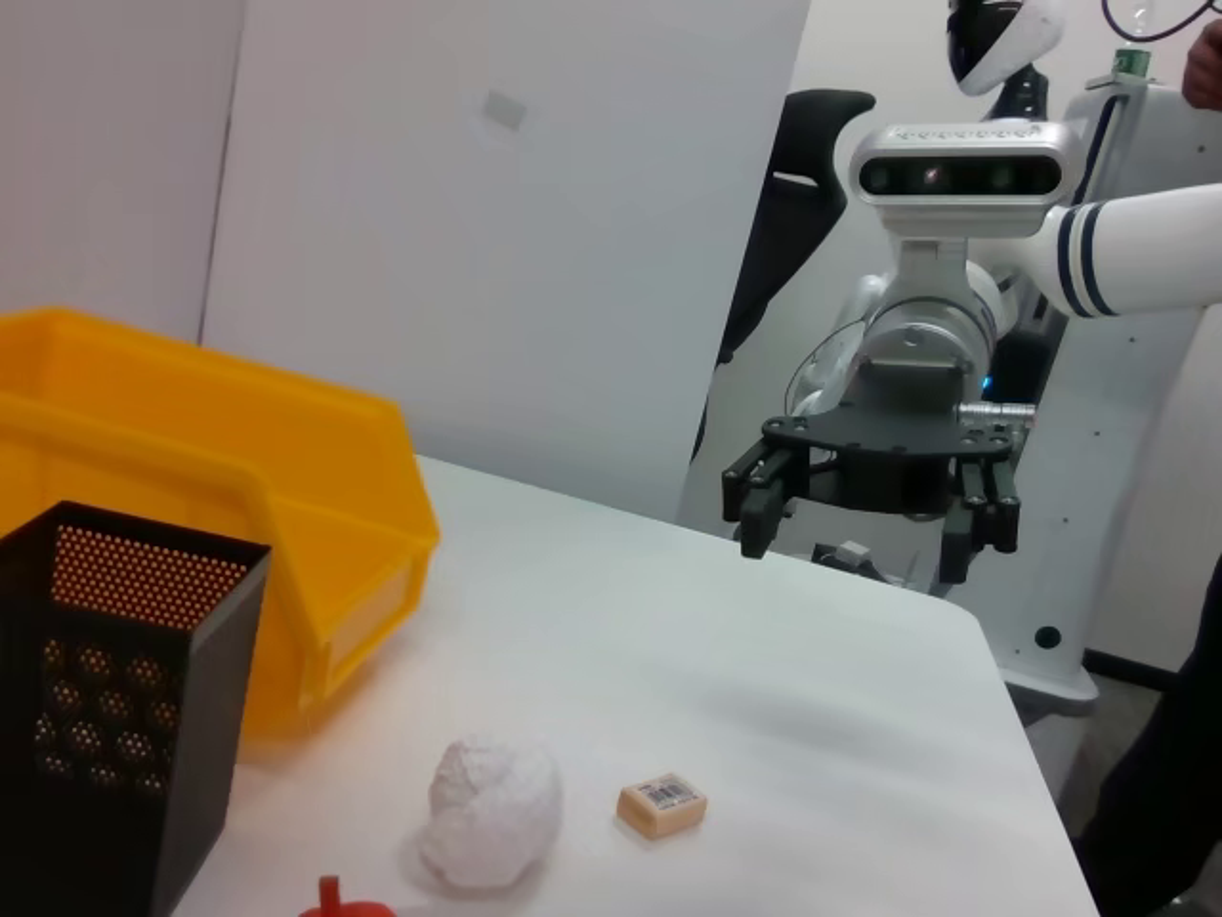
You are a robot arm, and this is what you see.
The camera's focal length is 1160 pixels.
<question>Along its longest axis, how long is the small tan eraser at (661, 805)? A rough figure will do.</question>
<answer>0.04 meters</answer>
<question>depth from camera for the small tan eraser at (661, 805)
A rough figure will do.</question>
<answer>0.47 meters</answer>
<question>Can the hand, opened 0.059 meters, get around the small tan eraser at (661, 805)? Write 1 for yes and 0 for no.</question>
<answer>1</answer>
